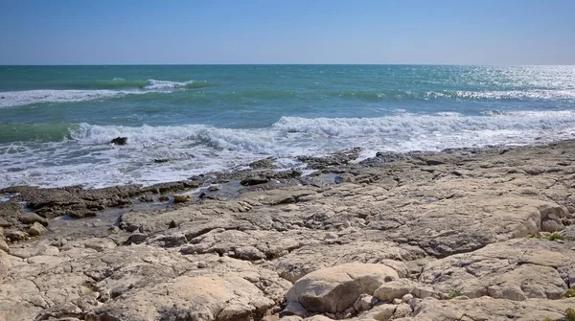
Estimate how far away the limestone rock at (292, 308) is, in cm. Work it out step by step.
Edge pixels: (280, 311), (307, 312)
Actual span ≈ 29.5 cm
Apparent span = √((307 - 280)² + (312 - 311)²) = 27 px
Focal length ≈ 450 px
Distance from the camera = focal length · actual span / apparent span = 450 · 29.5 / 27 = 491.7 cm
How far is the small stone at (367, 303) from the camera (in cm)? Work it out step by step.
Edge pixels: (357, 311), (373, 295)
Actual span ≈ 23.7 cm
Apparent span = √((373 - 357)² + (311 - 295)²) = 23 px
Distance from the camera = focal length · actual span / apparent span = 450 · 23.7 / 23 = 463.7 cm
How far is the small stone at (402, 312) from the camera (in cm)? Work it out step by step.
Edge pixels: (394, 311), (412, 311)
Actual span ≈ 17.4 cm
Apparent span = 412 - 394 = 18 px
Distance from the camera = focal length · actual span / apparent span = 450 · 17.4 / 18 = 435.0 cm
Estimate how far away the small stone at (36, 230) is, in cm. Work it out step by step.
Edge pixels: (27, 230), (46, 230)
Actual span ≈ 36.3 cm
Apparent span = 46 - 27 = 19 px
Distance from the camera = focal length · actual span / apparent span = 450 · 36.3 / 19 = 859.7 cm
